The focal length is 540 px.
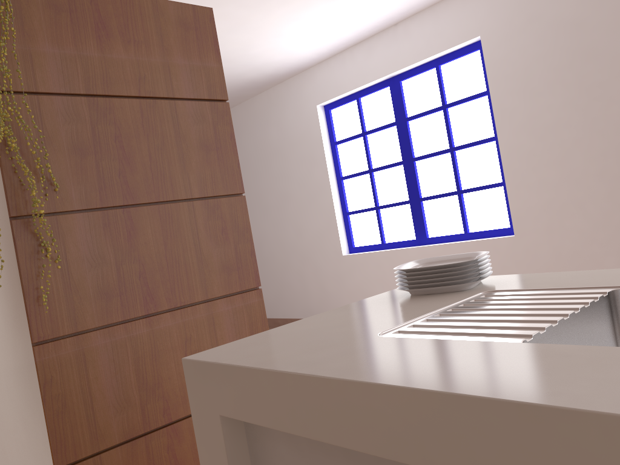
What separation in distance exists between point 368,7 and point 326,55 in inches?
37.4

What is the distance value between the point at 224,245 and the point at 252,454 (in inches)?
49.3

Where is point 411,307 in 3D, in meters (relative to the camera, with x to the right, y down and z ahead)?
(0.22, 0.16, 1.17)

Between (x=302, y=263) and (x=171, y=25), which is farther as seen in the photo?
(x=302, y=263)

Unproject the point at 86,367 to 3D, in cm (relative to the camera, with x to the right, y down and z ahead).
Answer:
(-74, 44, 177)

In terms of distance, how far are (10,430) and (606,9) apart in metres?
3.75

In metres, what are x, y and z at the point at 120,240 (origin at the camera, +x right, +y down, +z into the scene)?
(-0.67, 0.03, 1.89)

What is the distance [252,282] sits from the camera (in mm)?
2249

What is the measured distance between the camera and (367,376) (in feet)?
2.36

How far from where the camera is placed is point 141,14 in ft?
6.71

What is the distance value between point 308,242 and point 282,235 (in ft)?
1.32

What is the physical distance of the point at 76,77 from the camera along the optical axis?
1.85 meters

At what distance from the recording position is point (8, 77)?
5.42 ft

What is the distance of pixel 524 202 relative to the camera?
12.2ft

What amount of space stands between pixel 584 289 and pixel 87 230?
151 centimetres

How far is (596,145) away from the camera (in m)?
3.32

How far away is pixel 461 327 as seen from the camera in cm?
94

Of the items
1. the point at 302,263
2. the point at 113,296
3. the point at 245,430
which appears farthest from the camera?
the point at 302,263

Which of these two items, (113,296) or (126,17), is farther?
(126,17)

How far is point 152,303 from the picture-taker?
6.38 feet

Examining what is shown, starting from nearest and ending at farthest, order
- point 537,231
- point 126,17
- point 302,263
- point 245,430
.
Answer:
1. point 245,430
2. point 126,17
3. point 537,231
4. point 302,263

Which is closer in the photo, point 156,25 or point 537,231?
point 156,25

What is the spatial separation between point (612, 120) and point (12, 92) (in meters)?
3.17
